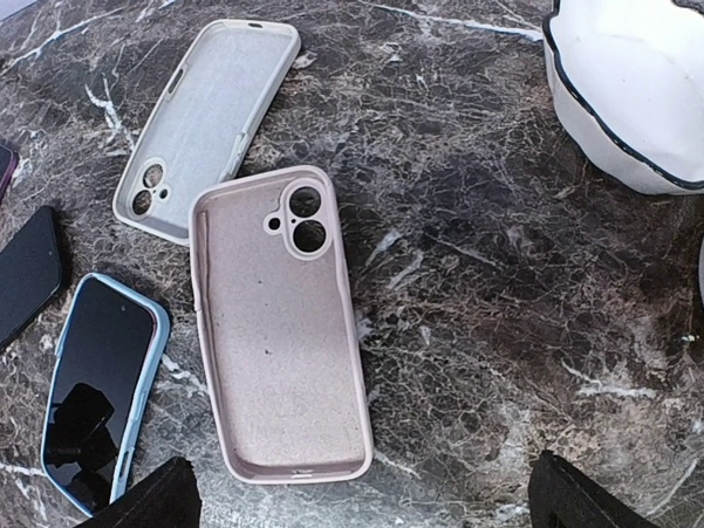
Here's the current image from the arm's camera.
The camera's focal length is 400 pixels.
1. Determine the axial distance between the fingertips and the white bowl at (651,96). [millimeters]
148 mm.
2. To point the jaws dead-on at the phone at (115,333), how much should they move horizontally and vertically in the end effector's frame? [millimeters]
Left: 142 mm, then down: 24 mm.
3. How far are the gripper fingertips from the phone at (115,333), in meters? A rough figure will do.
0.18 m.
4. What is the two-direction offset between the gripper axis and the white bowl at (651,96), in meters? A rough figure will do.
Right: 0.17 m, then up: 0.11 m.
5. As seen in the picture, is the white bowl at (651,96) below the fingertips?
No.
